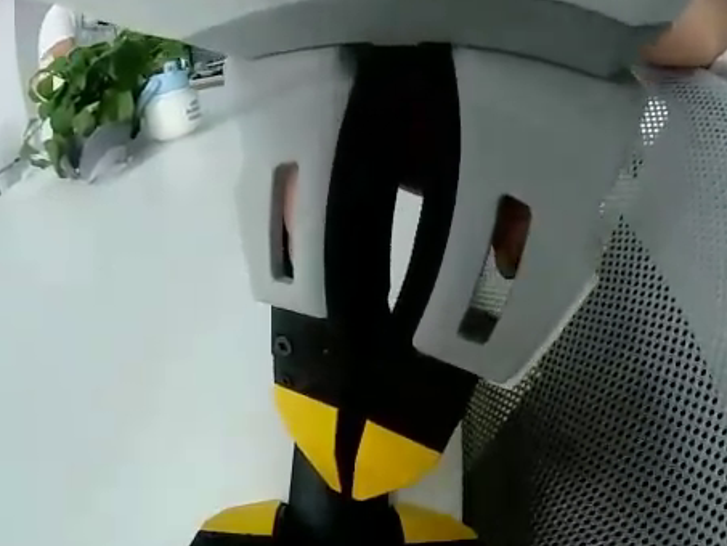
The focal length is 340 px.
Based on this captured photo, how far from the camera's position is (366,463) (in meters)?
0.084

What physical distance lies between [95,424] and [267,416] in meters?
0.098

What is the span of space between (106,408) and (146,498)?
0.059 meters

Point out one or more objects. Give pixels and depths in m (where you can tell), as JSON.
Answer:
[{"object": "white container", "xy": [175, 103], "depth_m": 0.491}, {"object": "white table", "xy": [50, 405]}, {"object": "potted plant", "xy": [90, 84]}]

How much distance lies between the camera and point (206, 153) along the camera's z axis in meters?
0.438

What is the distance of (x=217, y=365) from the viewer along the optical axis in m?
0.159

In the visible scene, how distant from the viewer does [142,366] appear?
0.505 ft

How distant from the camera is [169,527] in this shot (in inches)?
3.59

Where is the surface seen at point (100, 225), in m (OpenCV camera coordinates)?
(-0.281, -0.067, 0.285)

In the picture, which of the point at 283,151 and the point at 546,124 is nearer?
the point at 546,124

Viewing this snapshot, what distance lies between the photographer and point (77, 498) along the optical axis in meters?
0.089

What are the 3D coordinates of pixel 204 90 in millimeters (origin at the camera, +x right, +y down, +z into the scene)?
(-647, -820, 1191)

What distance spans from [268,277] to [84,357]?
6.96 inches

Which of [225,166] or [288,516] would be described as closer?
[288,516]

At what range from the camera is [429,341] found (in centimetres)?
6.7

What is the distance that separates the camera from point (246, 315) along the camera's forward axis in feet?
0.618

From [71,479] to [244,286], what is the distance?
6.22 inches
